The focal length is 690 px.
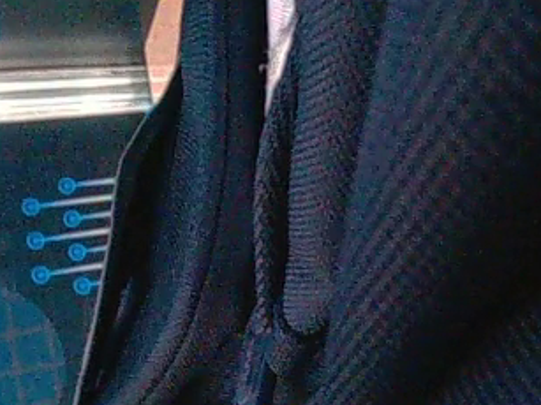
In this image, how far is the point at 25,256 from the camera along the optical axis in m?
0.746

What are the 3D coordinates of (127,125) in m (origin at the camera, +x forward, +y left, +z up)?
(0.810, 0.161, 0.087)

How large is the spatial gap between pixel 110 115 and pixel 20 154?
0.105m

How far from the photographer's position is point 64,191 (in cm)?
77.3

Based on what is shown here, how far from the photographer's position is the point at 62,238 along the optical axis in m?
0.762

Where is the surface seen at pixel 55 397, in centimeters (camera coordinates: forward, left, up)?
(72.6, 21.9, -20.0)

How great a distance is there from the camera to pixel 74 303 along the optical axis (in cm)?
75.1

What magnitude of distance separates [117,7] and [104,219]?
0.237 m

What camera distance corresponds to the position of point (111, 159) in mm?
796

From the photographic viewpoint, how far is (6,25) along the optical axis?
0.657 metres

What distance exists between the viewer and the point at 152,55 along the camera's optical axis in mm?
709

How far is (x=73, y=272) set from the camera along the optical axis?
758mm

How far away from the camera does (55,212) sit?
765 mm

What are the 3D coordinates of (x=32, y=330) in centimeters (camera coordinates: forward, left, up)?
(73.4, 24.3, -13.2)
